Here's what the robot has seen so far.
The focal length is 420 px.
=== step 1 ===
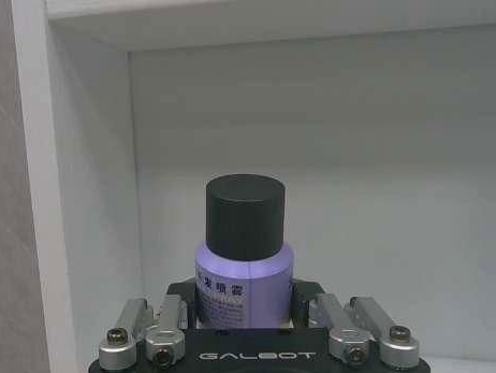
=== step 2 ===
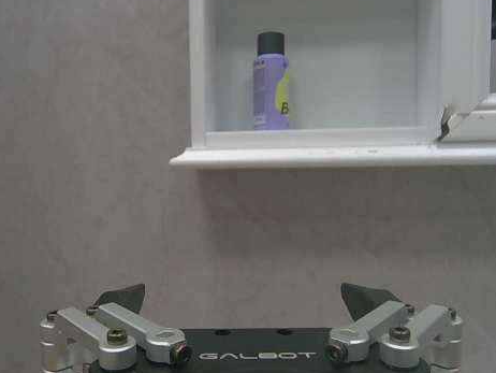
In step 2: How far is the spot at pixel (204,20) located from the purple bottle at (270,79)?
My estimate is 10.7 centimeters.
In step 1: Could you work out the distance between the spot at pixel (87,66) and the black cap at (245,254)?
Roughly 12.6 centimeters.
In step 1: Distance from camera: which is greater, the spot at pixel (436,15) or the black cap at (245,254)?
It's the spot at pixel (436,15).
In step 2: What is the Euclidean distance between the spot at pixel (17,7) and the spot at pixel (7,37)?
roughly 4.6 centimeters
